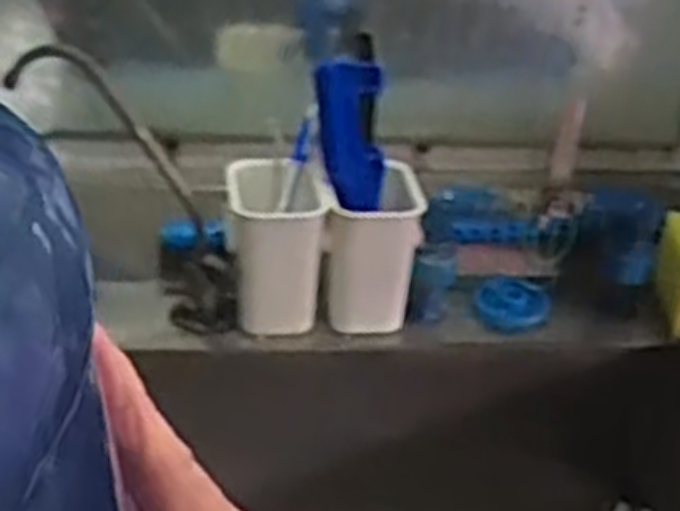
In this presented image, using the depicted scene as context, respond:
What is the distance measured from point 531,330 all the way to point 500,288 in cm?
4.7

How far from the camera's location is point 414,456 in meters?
0.99

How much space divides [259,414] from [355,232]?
0.18m

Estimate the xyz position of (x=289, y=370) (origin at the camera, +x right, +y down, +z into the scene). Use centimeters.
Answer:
(-4.0, 9.0, 93.6)

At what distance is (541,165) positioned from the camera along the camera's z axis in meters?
1.06

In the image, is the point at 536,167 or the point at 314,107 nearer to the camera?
the point at 314,107

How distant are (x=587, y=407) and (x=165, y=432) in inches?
27.36

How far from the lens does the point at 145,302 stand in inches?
37.42

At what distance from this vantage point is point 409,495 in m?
1.01

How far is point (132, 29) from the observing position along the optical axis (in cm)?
101.8

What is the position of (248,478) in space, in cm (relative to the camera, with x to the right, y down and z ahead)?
(-7.7, 18.6, 99.2)

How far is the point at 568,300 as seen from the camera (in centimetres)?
97.2

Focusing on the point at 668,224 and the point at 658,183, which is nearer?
the point at 668,224

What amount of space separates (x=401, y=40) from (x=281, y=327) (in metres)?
0.27

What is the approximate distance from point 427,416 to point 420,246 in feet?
0.50

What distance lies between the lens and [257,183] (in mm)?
919

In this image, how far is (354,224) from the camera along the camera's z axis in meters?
0.88

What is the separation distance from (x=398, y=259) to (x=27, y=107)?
312mm

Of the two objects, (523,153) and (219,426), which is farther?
(523,153)

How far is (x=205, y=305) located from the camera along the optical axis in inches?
36.58

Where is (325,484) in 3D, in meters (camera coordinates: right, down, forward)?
(-0.012, 0.193, 1.005)
